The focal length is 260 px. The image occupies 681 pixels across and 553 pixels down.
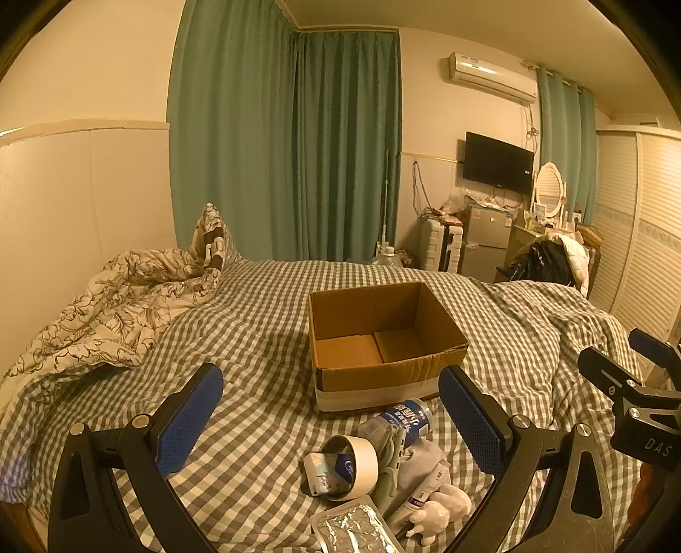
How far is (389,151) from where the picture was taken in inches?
79.55

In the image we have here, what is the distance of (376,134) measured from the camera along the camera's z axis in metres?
1.947

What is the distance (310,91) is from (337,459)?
2.552 metres

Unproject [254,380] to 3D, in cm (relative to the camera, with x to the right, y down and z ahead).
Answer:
(-11.8, 13.8, 38.0)

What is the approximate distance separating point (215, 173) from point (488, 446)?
1.258 meters

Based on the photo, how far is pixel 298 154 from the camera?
2052 millimetres

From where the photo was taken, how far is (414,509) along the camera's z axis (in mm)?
188

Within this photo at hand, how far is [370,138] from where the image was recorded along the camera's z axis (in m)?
1.985

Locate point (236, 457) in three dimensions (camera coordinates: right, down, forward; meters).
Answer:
(-0.095, 0.170, 0.216)

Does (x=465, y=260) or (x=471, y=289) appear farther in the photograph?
(x=465, y=260)

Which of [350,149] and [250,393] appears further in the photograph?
[350,149]

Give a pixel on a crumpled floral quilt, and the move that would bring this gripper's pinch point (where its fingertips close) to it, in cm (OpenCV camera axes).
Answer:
(107,309), offset (-51.0, 0.7, 30.8)

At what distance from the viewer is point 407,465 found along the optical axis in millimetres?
228

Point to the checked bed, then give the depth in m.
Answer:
[264,323], 0.532 m

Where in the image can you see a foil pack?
[353, 529]

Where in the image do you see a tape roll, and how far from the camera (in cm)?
[365,468], 22.2 cm

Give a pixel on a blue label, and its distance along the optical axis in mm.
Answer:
(404, 419), 290 mm

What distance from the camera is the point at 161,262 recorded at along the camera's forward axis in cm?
56.9

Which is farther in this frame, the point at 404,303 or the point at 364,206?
the point at 364,206

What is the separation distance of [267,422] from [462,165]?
7.765 ft

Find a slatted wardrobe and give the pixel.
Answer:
[639, 239]

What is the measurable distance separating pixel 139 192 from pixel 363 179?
1.924m

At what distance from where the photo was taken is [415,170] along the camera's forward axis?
2.002m
